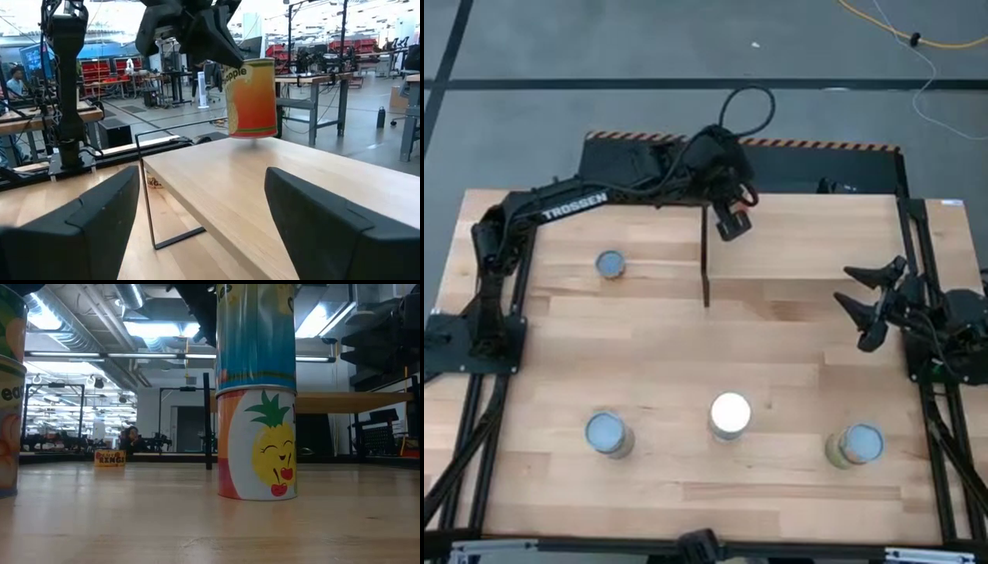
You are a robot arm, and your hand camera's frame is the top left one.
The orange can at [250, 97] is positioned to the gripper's right.
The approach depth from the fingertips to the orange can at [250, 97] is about 22.8 cm.
